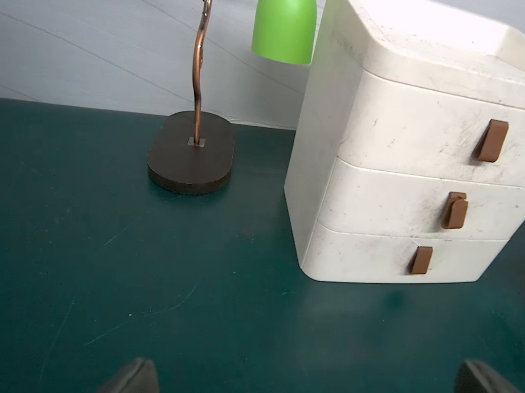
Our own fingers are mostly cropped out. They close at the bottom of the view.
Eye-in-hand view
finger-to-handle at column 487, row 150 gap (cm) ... 27.1
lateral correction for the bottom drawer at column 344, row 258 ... right
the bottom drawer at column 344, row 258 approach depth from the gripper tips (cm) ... 23.1
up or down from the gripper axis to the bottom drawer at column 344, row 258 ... down
